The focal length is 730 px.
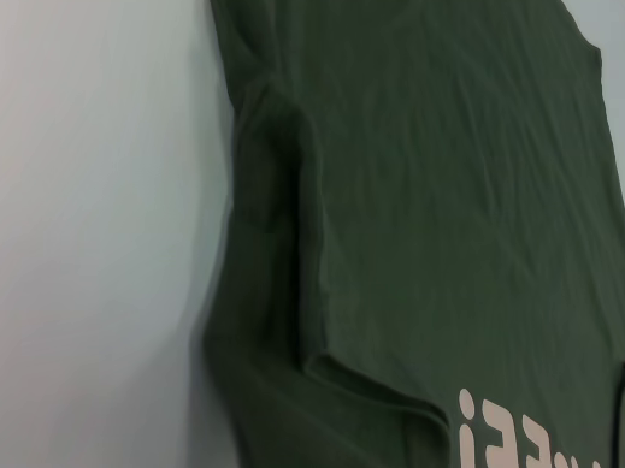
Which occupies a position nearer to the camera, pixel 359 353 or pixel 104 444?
pixel 104 444

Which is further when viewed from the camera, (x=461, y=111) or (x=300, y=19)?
(x=461, y=111)

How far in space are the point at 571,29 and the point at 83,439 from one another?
66.9cm

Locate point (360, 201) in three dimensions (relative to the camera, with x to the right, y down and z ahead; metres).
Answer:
(0.020, -0.014, 0.303)

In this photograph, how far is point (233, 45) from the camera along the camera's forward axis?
0.262m

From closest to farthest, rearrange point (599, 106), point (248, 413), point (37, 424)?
point (37, 424)
point (248, 413)
point (599, 106)

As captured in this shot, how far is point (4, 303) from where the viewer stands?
167 mm

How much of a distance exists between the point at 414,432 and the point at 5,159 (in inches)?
6.82

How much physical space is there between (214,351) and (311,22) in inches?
6.44

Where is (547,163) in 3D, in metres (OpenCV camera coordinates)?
(0.170, -0.052, 0.531)

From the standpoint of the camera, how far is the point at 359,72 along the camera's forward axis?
33.7 centimetres

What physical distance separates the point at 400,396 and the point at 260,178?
0.289 feet

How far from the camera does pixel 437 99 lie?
40.3 centimetres

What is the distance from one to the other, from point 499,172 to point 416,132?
0.329 feet

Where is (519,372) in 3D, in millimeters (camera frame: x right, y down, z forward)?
(107, 72, 382)

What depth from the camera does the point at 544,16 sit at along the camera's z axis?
64.8 cm

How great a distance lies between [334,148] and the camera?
297 millimetres

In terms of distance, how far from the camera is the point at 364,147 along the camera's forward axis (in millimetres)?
319

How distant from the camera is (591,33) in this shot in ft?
2.625

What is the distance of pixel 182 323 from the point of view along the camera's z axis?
0.679ft

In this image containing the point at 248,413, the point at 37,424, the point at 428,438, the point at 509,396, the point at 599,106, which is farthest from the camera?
the point at 599,106

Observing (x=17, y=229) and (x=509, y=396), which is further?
(x=509, y=396)

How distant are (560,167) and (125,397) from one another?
0.447 m
